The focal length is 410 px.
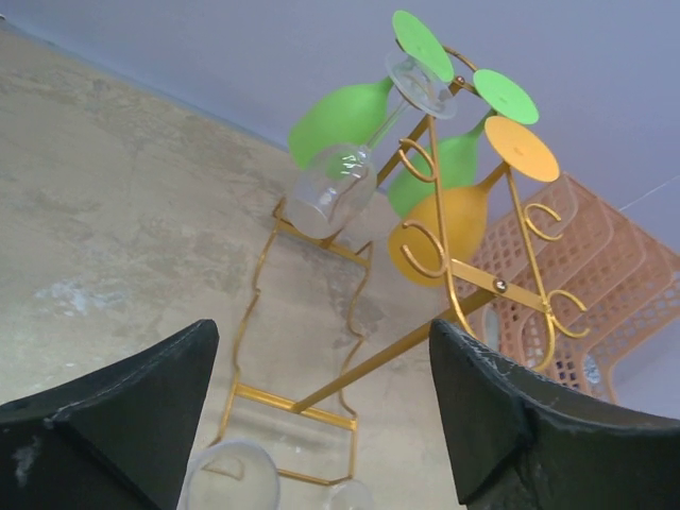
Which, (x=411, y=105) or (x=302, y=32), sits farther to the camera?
(x=302, y=32)

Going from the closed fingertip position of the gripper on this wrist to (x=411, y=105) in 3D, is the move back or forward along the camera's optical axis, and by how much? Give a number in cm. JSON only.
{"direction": "forward", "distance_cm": 14.6}

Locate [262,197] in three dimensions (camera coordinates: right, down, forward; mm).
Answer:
(-126, -94, 633)

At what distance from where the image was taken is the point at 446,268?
0.225 m

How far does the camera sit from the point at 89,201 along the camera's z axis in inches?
18.99

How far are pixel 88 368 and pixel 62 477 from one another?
0.397 meters

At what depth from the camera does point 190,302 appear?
487 mm

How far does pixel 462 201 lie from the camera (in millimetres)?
385

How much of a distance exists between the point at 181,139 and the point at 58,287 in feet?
0.918

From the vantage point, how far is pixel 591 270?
2.227ft

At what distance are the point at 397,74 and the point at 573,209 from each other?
0.376 m

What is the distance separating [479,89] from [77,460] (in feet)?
1.309

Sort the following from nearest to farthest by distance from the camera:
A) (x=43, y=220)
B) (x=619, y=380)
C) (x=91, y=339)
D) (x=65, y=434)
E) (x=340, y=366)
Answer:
1. (x=65, y=434)
2. (x=91, y=339)
3. (x=43, y=220)
4. (x=340, y=366)
5. (x=619, y=380)

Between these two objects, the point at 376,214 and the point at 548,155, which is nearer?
the point at 548,155

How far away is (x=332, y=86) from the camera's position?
0.657 m

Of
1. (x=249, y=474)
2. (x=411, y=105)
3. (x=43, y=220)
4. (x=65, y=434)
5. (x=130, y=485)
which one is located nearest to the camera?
(x=65, y=434)

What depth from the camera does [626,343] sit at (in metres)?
0.734

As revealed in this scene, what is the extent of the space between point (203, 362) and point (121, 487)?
0.051m

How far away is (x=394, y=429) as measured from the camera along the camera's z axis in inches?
21.67

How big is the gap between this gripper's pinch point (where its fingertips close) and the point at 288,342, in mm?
397

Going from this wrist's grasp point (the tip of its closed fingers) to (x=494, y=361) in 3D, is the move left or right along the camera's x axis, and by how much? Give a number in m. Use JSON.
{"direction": "right", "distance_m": 0.045}

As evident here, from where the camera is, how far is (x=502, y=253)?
0.646 meters

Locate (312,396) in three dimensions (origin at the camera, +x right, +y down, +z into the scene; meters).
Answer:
(-0.032, 0.137, 0.410)

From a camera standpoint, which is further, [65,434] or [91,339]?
[91,339]

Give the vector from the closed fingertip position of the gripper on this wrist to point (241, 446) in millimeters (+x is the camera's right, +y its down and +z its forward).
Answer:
(-52, 84, 89)

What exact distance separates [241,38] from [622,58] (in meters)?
0.577

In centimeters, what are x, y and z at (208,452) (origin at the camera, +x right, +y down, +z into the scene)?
(-7.7, 10.8, 23.0)
